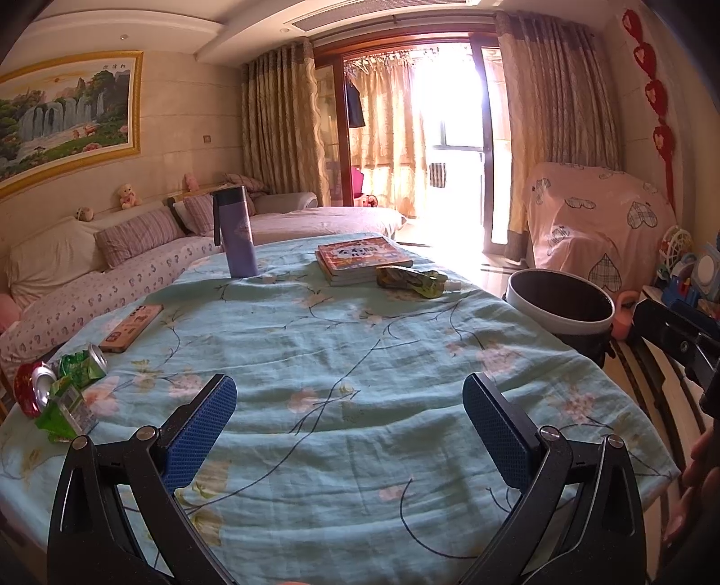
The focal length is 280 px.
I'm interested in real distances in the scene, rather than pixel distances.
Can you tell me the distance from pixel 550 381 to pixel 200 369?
1.309 ft

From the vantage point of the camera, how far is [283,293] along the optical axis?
47.7 cm

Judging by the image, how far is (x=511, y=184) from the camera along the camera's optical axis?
1762mm

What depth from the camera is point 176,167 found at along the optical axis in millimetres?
2063

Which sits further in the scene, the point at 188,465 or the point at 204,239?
the point at 204,239

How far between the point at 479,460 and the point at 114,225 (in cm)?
238.4

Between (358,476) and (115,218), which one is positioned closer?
(358,476)

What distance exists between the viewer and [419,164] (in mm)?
3303

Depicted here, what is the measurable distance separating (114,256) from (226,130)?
6.161ft

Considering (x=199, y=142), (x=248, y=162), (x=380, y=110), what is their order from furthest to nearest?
(x=380, y=110) > (x=248, y=162) > (x=199, y=142)

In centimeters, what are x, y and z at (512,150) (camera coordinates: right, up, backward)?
(127.8, 111.5, -164.2)

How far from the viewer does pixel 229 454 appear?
190 mm

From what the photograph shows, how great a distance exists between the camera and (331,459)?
189 millimetres

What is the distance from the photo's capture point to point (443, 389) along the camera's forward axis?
0.807 feet

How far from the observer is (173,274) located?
1.420 metres

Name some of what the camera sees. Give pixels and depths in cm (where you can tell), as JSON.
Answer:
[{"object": "green snack wrapper", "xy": [63, 414]}, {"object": "light blue floral tablecloth", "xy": [351, 342], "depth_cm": 33.8}, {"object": "green can", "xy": [83, 363]}, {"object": "sofa", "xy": [99, 275]}, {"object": "red crushed can", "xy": [28, 388]}, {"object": "remote", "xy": [131, 326], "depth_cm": 39.3}]

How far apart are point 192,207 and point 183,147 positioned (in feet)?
2.658

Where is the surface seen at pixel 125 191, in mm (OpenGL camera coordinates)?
(-1806, 854, -1613)
